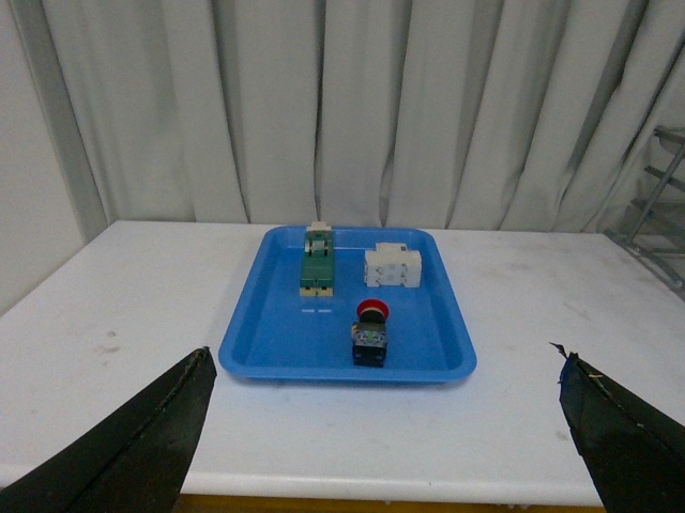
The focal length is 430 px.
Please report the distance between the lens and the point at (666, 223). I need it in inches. About 25.7 in.
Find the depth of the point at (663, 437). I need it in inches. Estimated at 2.8 in.
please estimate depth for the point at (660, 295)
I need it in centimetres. Around 59.6 cm.
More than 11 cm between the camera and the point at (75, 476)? nope
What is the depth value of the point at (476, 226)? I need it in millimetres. The camera is 754 mm from the point at (476, 226).
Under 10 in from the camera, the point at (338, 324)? nope
